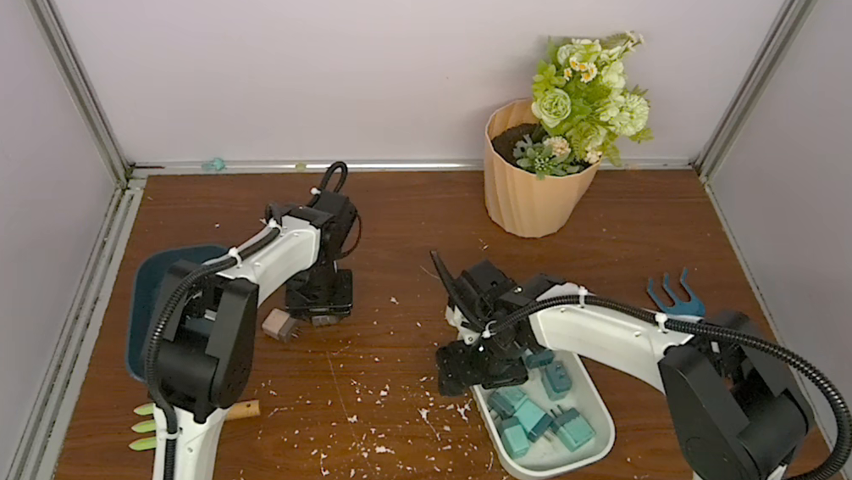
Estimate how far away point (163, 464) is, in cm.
61.3
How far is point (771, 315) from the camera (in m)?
1.071
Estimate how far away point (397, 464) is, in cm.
86.4
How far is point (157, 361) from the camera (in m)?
0.587
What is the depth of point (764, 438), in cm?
49.3
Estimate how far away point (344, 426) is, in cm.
90.0
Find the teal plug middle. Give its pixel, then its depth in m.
(532, 420), 0.870 m
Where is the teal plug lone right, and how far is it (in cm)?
(556, 381), 89.1 cm
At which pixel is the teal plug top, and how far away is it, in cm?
(515, 439), 84.2 cm
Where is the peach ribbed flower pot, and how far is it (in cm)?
(521, 201), 103.4 cm
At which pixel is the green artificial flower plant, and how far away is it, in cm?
(583, 99), 94.3 cm
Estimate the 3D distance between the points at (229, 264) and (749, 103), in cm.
98.4
